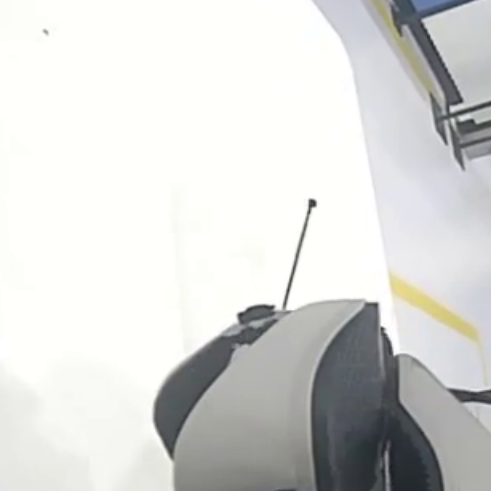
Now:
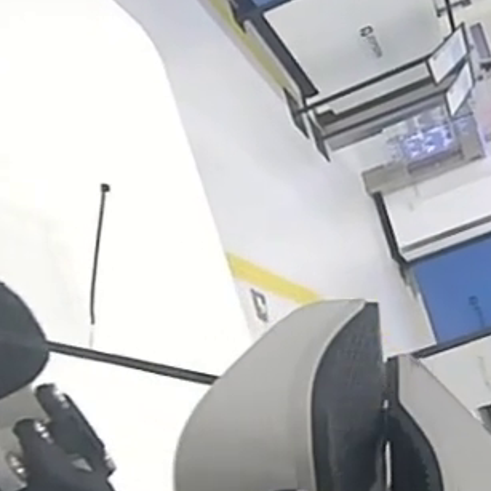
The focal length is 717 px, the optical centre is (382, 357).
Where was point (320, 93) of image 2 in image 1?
[465, 102]
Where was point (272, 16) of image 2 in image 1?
[430, 23]
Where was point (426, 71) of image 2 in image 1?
out of view
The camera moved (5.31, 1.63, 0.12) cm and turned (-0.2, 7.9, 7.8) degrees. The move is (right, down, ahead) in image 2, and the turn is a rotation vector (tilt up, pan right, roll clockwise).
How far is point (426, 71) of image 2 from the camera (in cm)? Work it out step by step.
Match in image 1: out of view, so can't triangulate
Depth ≈ 369.0 cm
